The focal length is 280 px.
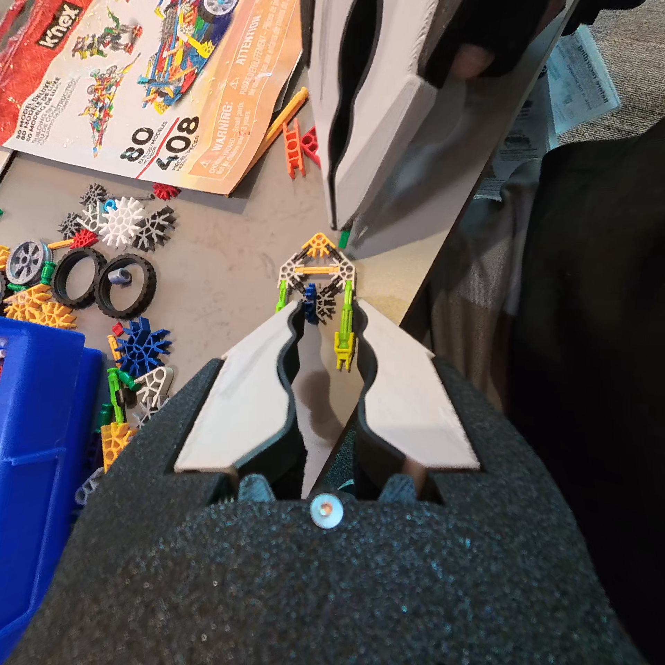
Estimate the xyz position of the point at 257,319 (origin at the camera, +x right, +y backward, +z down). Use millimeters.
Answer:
(-45, -166, -8)

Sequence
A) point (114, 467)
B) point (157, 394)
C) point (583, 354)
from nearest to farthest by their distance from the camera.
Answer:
1. point (114, 467)
2. point (583, 354)
3. point (157, 394)

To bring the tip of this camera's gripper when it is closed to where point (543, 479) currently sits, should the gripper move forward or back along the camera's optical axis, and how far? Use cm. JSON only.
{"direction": "back", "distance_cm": 9.2}

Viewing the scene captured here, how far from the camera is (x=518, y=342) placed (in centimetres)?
17.3

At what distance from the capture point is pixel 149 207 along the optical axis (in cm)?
20.1

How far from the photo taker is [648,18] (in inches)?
33.47

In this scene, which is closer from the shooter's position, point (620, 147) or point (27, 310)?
point (620, 147)

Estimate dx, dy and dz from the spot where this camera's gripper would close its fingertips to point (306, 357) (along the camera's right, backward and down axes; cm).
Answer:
(-1.5, -0.4, 2.9)

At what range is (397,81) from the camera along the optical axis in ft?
0.304

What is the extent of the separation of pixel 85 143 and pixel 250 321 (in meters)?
0.215

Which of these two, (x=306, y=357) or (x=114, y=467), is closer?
(x=114, y=467)

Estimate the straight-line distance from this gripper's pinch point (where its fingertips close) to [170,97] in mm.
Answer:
214

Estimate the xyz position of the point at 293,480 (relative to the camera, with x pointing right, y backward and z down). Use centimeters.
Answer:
(-2.0, -14.4, 7.6)

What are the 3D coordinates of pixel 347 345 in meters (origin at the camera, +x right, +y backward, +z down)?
(0.008, -0.143, 0.007)

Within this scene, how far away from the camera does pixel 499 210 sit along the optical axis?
0.216 metres

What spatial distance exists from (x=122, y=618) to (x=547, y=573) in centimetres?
6.6

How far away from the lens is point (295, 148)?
17.3 cm

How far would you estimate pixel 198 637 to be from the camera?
0.038 metres

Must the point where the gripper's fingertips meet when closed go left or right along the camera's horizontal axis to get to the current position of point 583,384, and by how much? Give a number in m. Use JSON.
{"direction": "right", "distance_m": 0.116}

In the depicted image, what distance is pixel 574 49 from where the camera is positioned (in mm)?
395

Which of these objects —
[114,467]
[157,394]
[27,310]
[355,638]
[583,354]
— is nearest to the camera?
[355,638]

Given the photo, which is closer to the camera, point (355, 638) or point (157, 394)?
point (355, 638)

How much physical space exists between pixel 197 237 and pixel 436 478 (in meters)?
0.194

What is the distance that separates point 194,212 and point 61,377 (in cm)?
12.4

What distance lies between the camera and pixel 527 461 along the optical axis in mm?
63

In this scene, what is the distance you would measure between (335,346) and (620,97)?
4.283 ft

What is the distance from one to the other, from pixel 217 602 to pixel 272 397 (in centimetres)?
4.4
